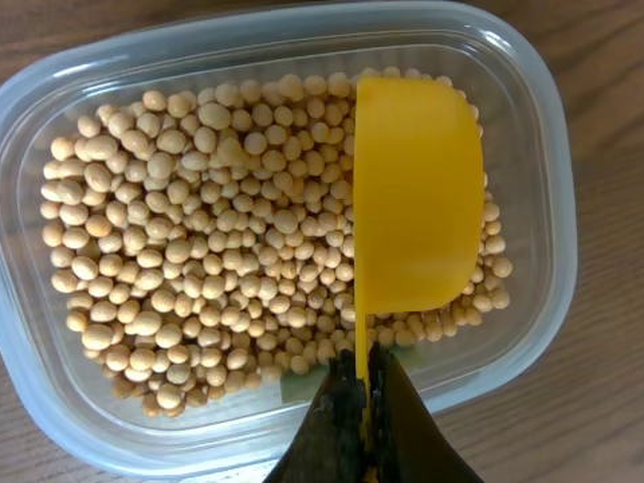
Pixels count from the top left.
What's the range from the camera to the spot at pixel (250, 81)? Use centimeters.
Roughly 12.7 cm.
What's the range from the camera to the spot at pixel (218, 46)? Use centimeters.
Roughly 11.4 cm.
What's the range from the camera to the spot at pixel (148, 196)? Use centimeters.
Roughly 12.7 cm.
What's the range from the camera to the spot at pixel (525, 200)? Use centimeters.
Roughly 13.6 cm.
